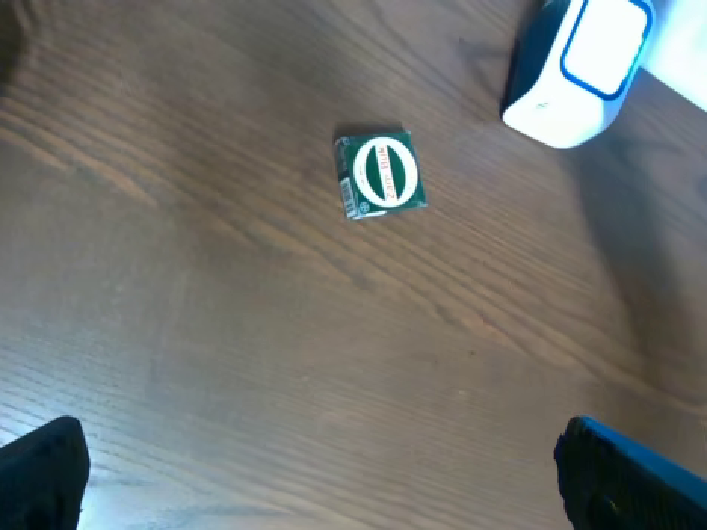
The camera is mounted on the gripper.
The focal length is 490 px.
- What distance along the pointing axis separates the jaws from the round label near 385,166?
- roughly 32 centimeters
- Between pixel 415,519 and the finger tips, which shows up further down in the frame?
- pixel 415,519
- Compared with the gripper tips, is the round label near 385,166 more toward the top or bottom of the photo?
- top
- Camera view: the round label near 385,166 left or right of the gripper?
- right
